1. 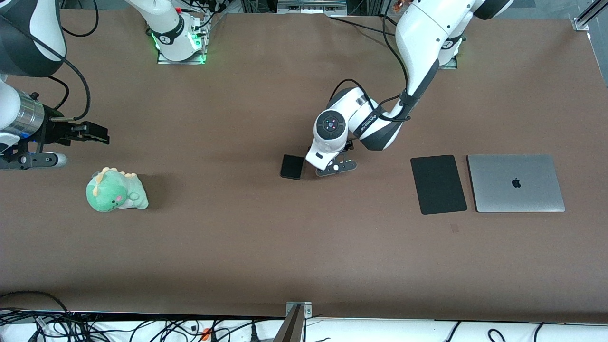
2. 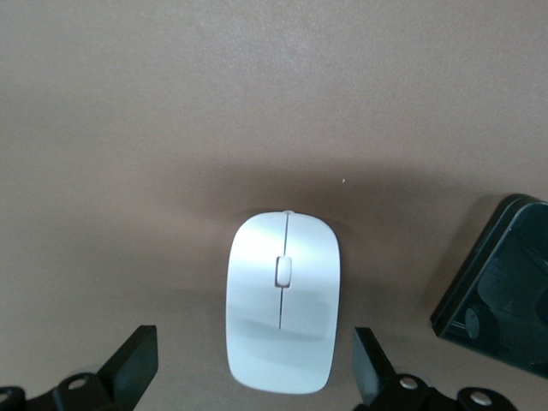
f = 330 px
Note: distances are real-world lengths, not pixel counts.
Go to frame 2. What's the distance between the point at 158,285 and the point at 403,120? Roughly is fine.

164 mm

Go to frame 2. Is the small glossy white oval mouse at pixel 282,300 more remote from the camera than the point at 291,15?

yes

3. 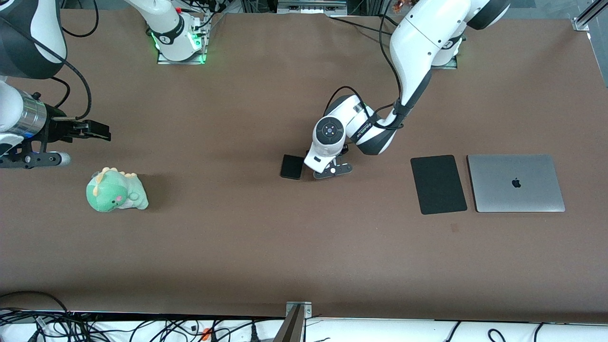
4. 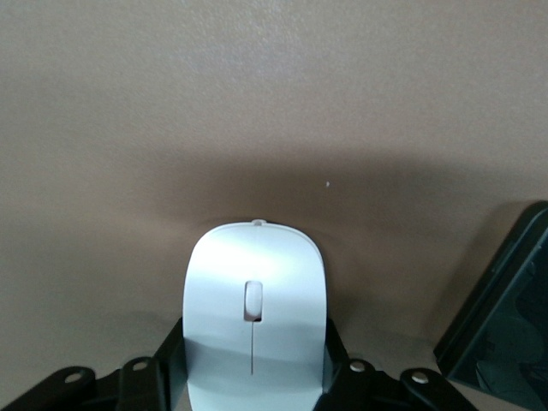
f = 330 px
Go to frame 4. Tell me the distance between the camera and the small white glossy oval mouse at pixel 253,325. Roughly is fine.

134 mm

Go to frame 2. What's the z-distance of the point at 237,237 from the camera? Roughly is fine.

173 mm

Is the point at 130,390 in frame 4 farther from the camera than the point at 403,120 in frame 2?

no

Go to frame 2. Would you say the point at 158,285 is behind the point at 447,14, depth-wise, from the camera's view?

yes

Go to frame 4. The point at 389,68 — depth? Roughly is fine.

120 mm

